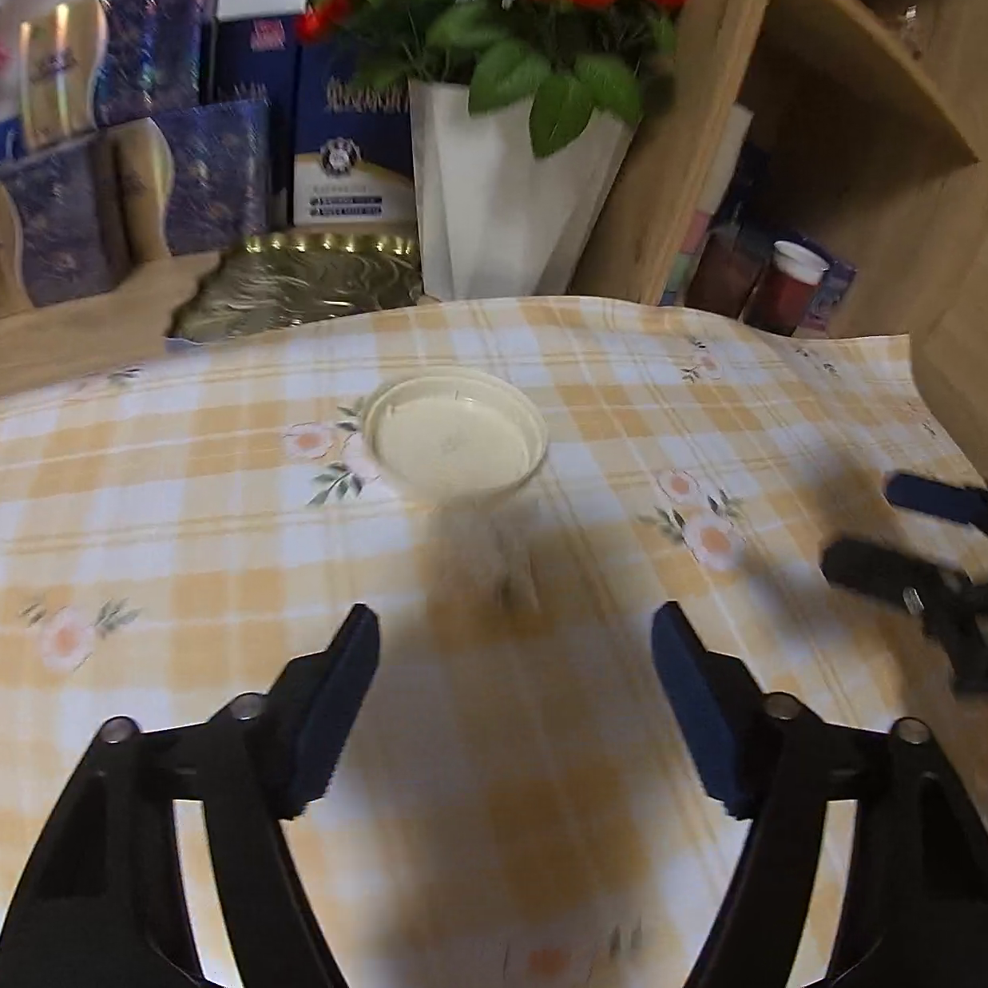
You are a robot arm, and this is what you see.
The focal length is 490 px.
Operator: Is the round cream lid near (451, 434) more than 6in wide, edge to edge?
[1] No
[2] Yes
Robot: 1
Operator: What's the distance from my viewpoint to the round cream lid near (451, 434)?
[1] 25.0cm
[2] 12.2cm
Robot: 1
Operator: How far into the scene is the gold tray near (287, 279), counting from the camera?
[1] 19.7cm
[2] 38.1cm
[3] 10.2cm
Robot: 2
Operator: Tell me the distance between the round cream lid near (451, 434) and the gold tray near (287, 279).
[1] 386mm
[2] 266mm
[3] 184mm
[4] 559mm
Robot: 2
